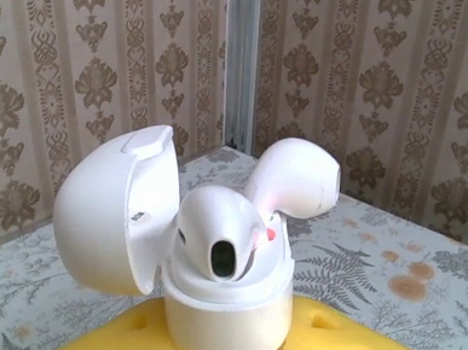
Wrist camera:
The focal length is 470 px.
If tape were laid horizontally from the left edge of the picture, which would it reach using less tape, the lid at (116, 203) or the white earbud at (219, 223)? the lid
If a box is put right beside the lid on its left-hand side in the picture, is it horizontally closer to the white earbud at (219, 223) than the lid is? no
